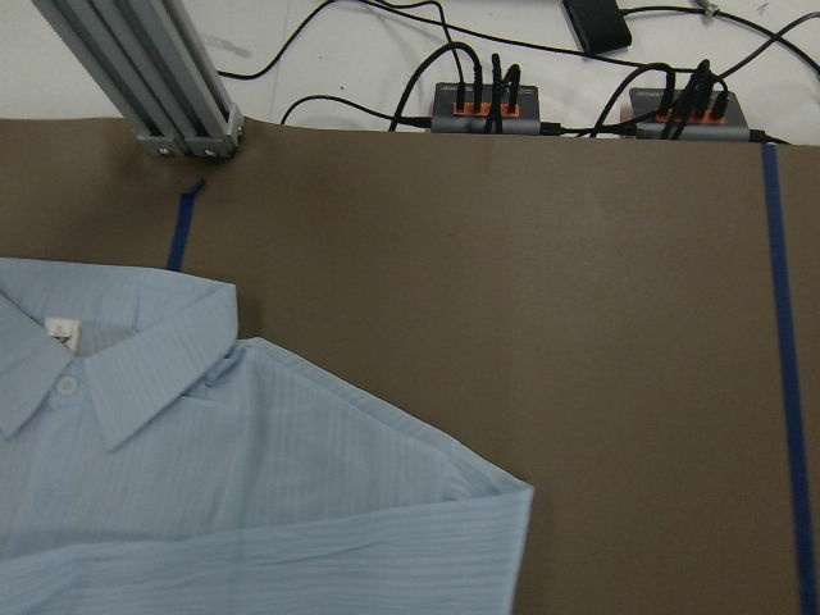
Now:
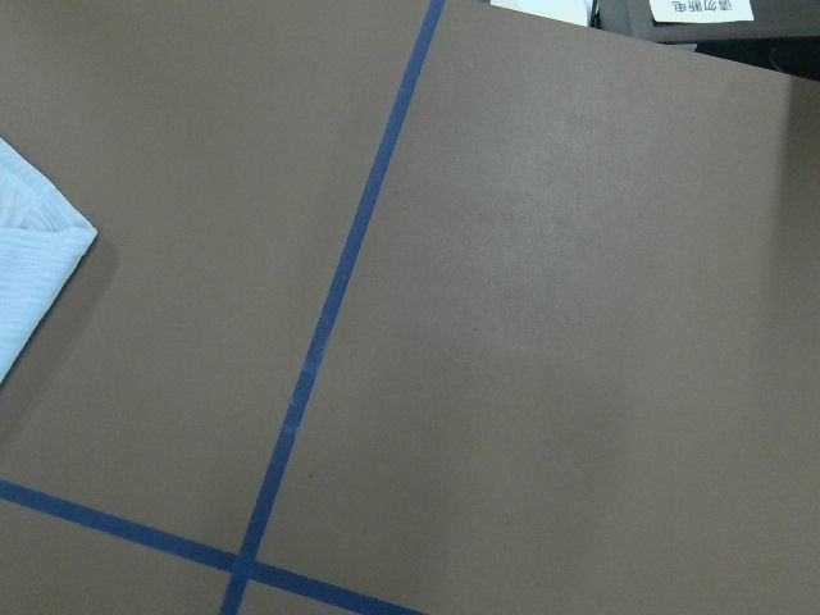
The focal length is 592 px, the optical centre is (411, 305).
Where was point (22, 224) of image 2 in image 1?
[445, 496]
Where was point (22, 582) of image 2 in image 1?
out of view
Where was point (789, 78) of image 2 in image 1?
out of view
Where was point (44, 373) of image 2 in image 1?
out of view
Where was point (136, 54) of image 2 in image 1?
[486, 276]
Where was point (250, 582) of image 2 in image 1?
out of view
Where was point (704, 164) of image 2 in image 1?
out of view
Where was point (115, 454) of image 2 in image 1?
out of view
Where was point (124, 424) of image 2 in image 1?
out of view
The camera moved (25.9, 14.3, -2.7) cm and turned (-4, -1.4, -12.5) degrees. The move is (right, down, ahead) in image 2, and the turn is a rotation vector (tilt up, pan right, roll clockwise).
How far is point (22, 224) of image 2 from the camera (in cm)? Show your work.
Match in image 1: (445, 496)
Lens distortion: small
Corrected for the turn = (445, 496) rotated by (4, 1.4, 12.5) degrees = (422, 456)
Disparity in x = 422 - 22 = 400 px
Pixels from centre = 422 - 411 = 11 px
Depth = (focal length * move right - pixels from centre * move ahead) / disparity = (592 * 25.9 - 11 * (-2.7)) / 400 = (15332.8 - (-29.7)) / 400 = 15362.5 / 400 = 38.4 cm
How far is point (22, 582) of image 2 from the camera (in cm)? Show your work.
Match in image 1: out of view, so can't triangulate
Depth by eye ≈ 32.9 cm
